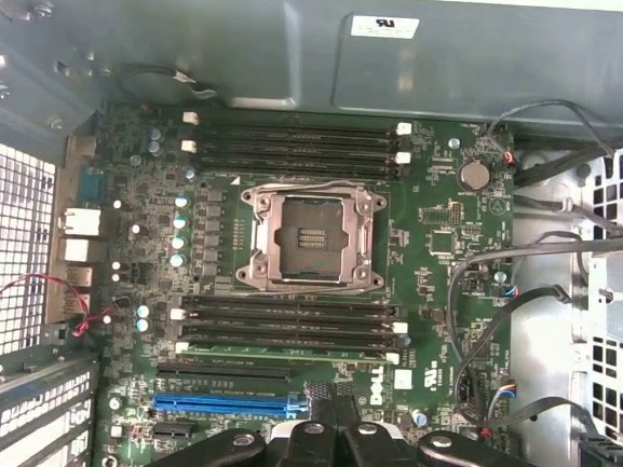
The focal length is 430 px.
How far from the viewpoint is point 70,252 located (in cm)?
27.3

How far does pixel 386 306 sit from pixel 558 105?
0.17 meters

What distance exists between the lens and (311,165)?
30.6 centimetres

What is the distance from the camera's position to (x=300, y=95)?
28.8 centimetres

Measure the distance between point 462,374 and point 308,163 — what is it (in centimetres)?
18.2

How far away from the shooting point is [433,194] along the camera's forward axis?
0.31 m

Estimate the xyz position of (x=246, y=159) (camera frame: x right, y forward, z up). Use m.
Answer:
(-0.046, 0.306, 0.053)

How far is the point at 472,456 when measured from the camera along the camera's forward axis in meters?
0.10

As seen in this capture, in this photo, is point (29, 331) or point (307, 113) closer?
point (29, 331)

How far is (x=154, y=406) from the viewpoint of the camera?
28.5 centimetres

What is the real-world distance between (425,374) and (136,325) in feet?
0.68

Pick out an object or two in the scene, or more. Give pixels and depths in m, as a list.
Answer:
- ram [289, 355]: 0.272 m

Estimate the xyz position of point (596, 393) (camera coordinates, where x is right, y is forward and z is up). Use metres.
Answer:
(0.203, 0.298, -0.114)

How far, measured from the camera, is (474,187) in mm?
303

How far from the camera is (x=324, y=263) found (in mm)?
299

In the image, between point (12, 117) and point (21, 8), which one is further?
point (12, 117)

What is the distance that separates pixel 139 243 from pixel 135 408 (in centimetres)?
11.5

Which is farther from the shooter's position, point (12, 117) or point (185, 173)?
point (185, 173)
